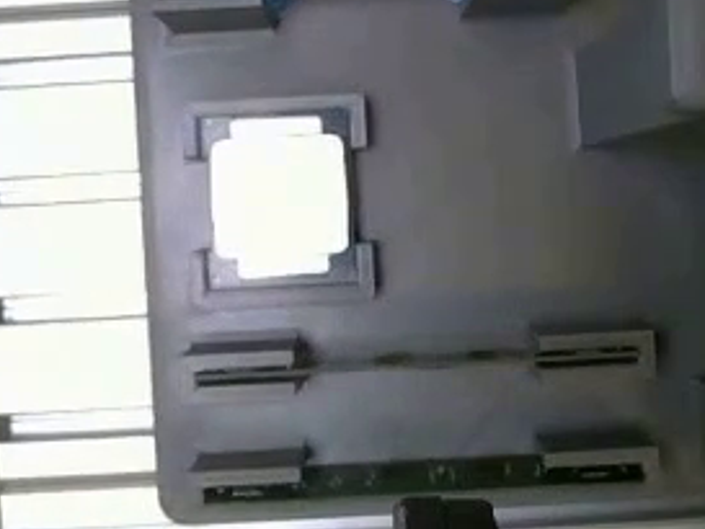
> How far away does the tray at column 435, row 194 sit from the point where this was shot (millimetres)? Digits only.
328
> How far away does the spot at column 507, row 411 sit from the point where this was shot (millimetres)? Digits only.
331
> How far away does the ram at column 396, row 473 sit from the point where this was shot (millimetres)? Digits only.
332
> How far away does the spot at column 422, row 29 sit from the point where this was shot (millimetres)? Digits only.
325
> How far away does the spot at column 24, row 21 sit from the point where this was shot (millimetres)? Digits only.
339
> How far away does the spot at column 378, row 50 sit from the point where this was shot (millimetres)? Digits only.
326
